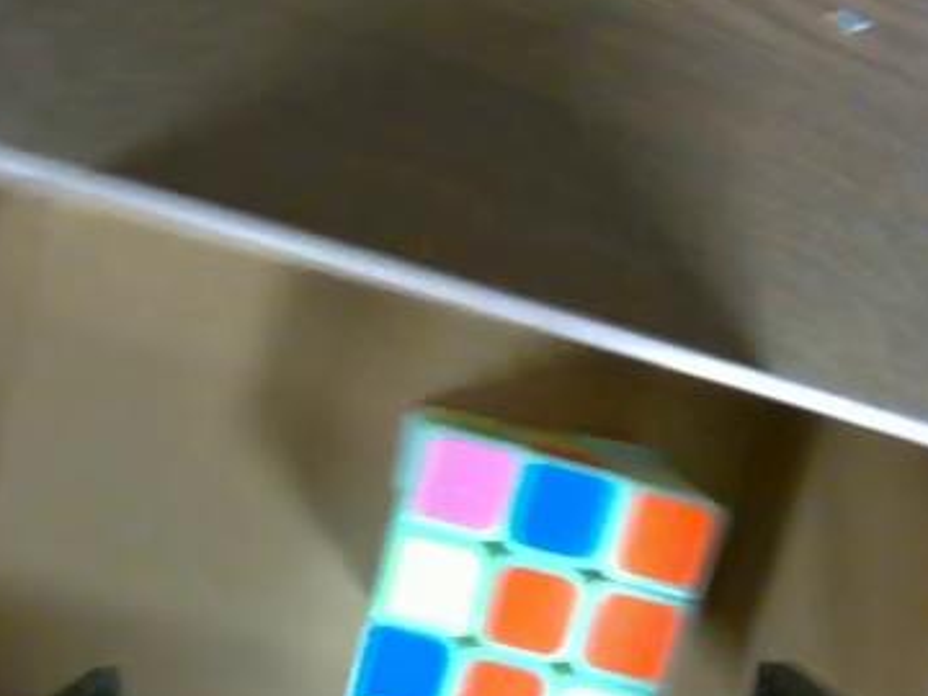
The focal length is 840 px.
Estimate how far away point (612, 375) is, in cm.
20.7
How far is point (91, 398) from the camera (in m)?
0.210
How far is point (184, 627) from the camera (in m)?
0.217
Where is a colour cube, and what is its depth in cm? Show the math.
Location: (555, 537)
Opposite edges: (386, 552), (681, 626)
Span in pixels = √((681 − 386)² + (626 − 552)²) = 304 px
Real span ≈ 5.7 cm
Distance from the camera = focal length × real span ÷ span in pixels = 840 × 5.7 ÷ 304 = 15.8 cm
